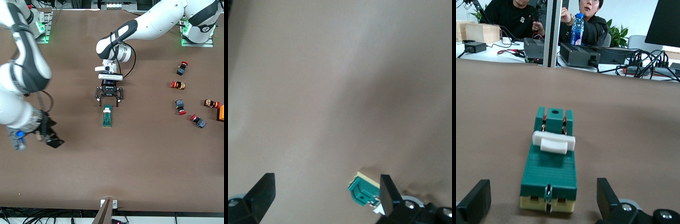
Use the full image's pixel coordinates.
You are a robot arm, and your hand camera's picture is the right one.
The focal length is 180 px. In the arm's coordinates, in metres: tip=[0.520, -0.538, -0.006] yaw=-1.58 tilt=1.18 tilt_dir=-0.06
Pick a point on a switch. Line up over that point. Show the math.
Switch: at (549, 163)
Going straight down, the gripper lands at: (544, 182)
Error right in the image: about 0.003 m
Error up in the image: about -0.004 m
Image right, in the arm's axes = (cos(yaw), sin(yaw)) = (cos(-1.58), sin(-1.58)) = (-0.009, -1.000)
Image up, in the arm's axes = (-sin(yaw), cos(yaw)) = (1.000, -0.009)
Move = error right * image right + error up * image up = 0.003 * (-0.009, -1.000) + (-0.004) * (1.000, -0.009) = (-0.004, -0.003) m
Goal = tip + move = (0.520, -0.538) + (-0.004, -0.003) = (0.516, -0.541) m
Length of the move = sqrt((-0.004)^2 + (-0.003)^2) = 0.005 m
Lined up to begin with (within 0.02 m)? 0.005 < 0.02, so yes
